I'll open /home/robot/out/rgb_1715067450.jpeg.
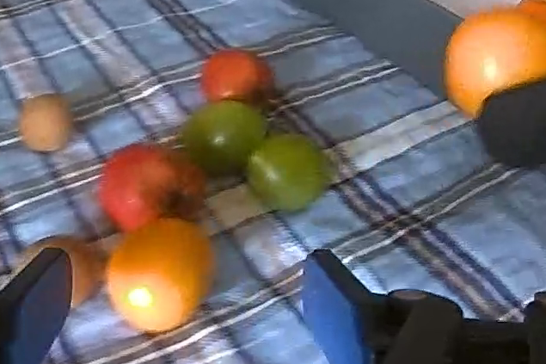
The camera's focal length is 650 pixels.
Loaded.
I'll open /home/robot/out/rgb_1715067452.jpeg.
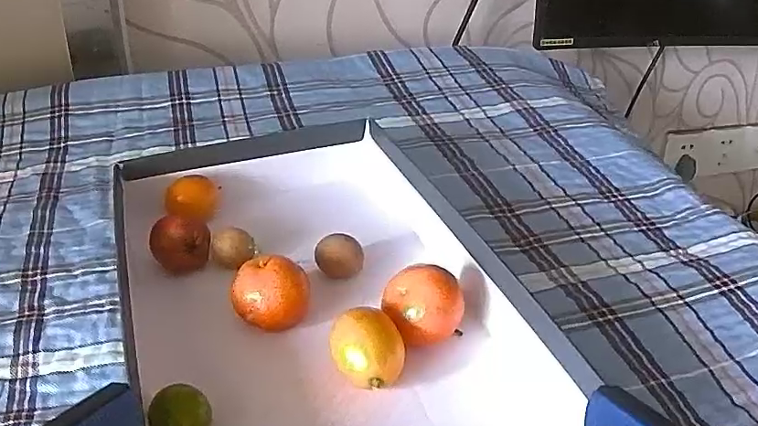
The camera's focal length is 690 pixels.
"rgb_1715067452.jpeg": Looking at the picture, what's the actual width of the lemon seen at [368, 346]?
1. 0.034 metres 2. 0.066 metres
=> 1
